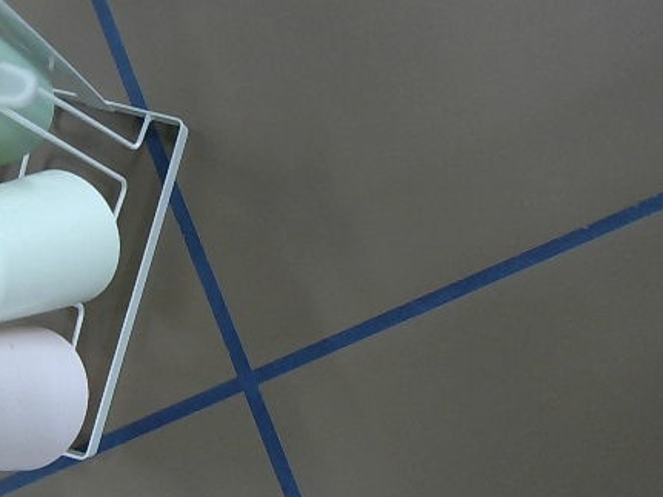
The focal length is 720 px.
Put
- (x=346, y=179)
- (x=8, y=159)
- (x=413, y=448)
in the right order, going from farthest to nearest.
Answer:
(x=346, y=179), (x=413, y=448), (x=8, y=159)

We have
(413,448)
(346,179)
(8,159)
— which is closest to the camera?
(8,159)

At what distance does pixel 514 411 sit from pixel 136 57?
0.346 meters

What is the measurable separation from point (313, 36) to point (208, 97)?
0.083m

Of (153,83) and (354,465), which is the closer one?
(354,465)

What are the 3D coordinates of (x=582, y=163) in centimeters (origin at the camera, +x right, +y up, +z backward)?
(16.0, 5.4, -46.4)

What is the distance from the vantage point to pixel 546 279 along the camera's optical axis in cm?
45.4

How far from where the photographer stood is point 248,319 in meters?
0.463

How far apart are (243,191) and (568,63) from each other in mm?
228

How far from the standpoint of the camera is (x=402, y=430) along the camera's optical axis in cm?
44.5

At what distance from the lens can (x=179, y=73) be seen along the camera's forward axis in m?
0.493

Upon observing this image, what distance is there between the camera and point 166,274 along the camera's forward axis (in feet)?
1.547

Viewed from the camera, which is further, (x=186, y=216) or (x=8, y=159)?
(x=186, y=216)

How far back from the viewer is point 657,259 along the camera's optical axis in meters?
0.452

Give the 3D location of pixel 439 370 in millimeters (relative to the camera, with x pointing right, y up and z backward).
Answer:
(67, -76, -450)

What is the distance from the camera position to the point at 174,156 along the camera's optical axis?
480 millimetres

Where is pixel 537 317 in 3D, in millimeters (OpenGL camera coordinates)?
(128, -43, -451)

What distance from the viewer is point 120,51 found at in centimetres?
49.9

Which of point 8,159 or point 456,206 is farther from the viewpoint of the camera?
point 456,206

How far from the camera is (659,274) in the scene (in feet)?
1.476

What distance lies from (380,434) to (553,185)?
0.192 m

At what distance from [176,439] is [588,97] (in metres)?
0.345

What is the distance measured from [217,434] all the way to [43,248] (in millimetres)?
176
